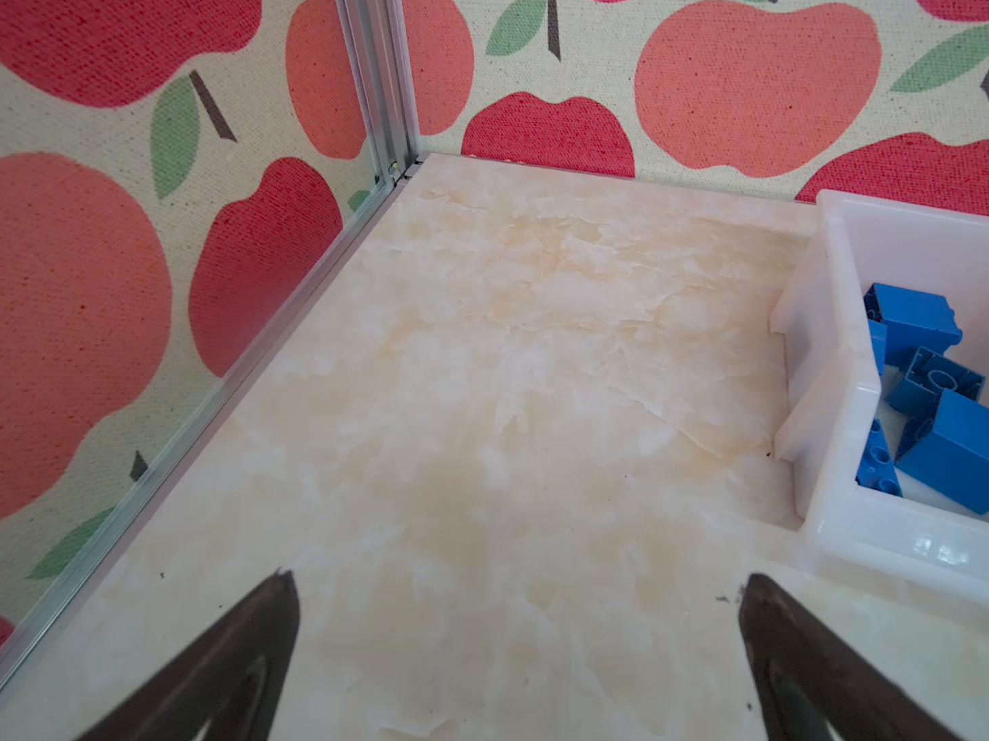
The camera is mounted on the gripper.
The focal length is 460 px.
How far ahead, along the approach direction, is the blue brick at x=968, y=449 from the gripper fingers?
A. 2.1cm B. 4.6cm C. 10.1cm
C
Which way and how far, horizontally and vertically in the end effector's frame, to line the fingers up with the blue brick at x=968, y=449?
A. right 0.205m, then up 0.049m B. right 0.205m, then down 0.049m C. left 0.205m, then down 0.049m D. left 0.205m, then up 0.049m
B
